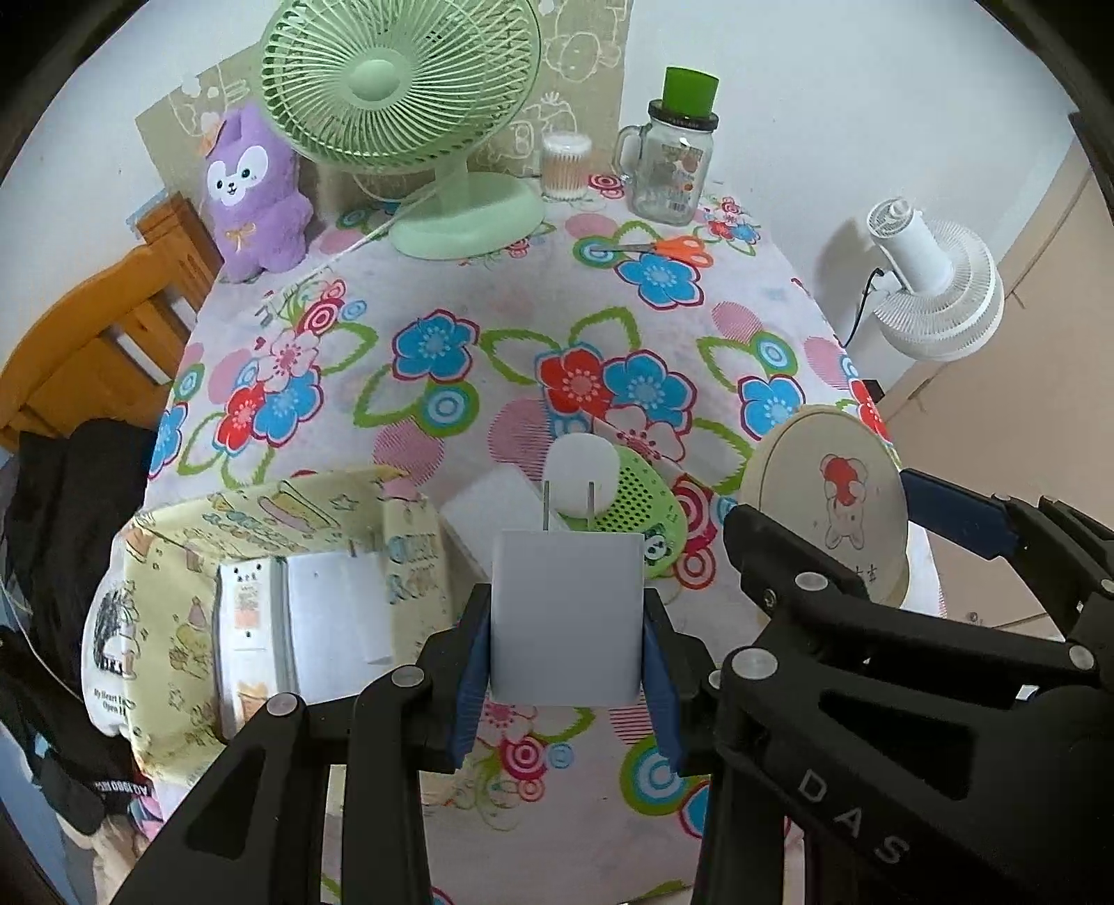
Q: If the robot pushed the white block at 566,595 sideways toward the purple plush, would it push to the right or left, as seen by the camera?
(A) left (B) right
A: A
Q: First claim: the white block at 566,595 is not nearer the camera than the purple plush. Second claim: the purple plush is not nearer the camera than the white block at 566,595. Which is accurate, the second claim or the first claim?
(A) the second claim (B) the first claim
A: A
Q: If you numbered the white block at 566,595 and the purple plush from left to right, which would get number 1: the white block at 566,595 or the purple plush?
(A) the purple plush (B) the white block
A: A
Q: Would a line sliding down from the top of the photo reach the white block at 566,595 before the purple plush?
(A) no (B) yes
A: A
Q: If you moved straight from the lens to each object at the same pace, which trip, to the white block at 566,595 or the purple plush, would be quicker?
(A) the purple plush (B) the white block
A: B
